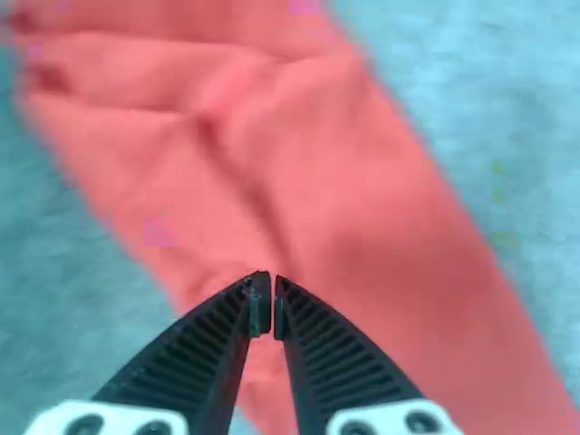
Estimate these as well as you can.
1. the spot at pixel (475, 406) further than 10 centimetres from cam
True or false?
true
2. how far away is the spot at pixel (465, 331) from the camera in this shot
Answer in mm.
The spot at pixel (465, 331) sits about 206 millimetres away.
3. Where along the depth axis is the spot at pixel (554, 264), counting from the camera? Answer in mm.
Roughly 196 millimetres from the viewpoint.
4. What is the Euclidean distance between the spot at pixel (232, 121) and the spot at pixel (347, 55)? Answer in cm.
Roughly 5.3 centimetres in a straight line.
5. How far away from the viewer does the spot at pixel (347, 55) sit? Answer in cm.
The depth is 16.0 centimetres.
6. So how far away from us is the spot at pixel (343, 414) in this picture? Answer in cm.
About 7.4 centimetres.
